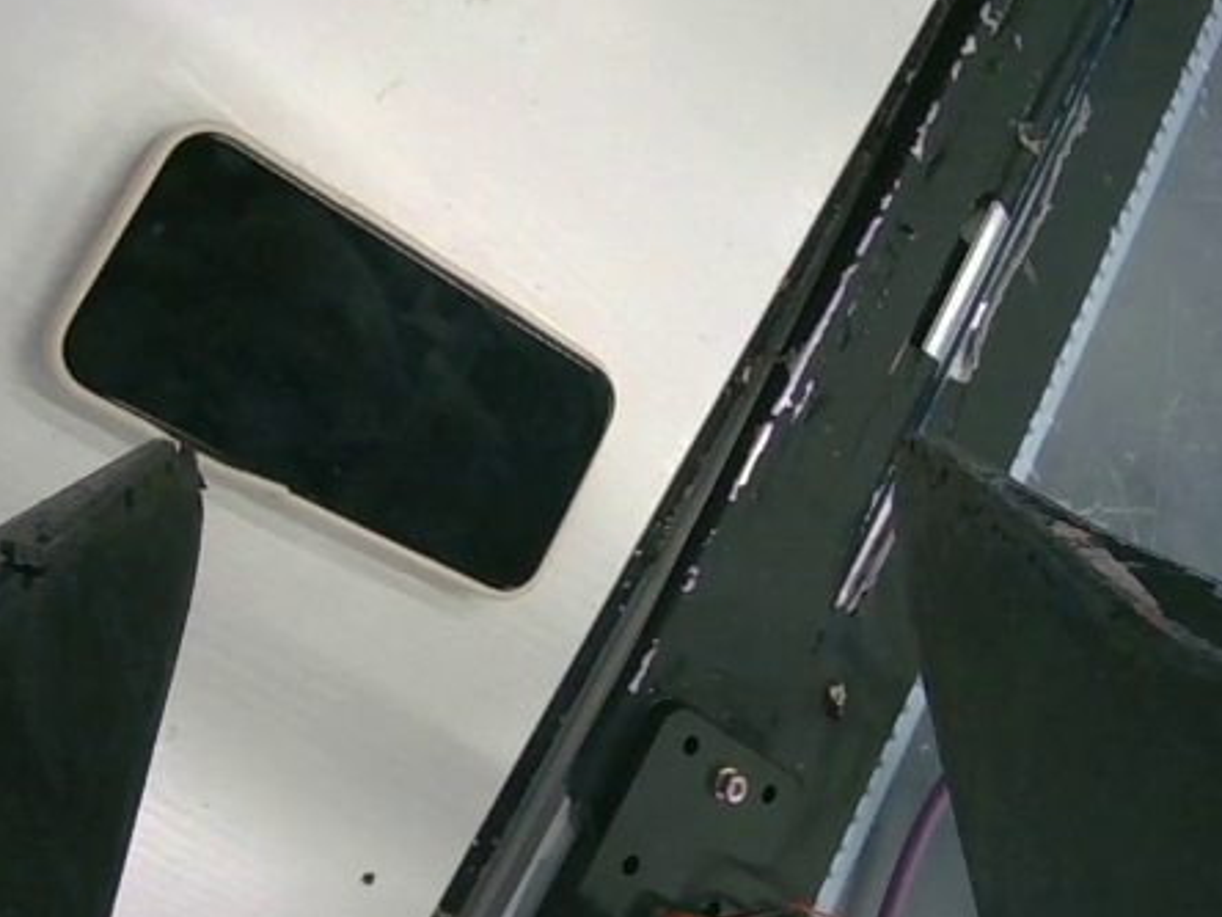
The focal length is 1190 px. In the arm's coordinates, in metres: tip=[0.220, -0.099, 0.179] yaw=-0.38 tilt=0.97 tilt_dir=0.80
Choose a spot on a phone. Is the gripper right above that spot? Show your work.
Phone: at (268, 329)
Where the gripper would land: (223, 383)
Error right in the image ~ 0.012 m
Error up in the image ~ 0.013 m
Image right, in the arm's axes = (cos(yaw), sin(yaw)) = (cos(-0.38), sin(-0.38)) = (0.929, -0.371)
Image up, in the arm's axes = (-sin(yaw), cos(yaw)) = (0.371, 0.929)
Move = error right * image right + error up * image up = 0.012 * (0.929, -0.371) + 0.013 * (0.371, 0.929) = (0.016, 0.008) m
New position = tip + move = (0.220, -0.099) + (0.016, 0.008) = (0.236, -0.091) m
Length of the move = sqrt(0.016**2 + 0.008**2) = 0.018 m
Lined up (within 0.02 m)? 0.018 < 0.02, so yes
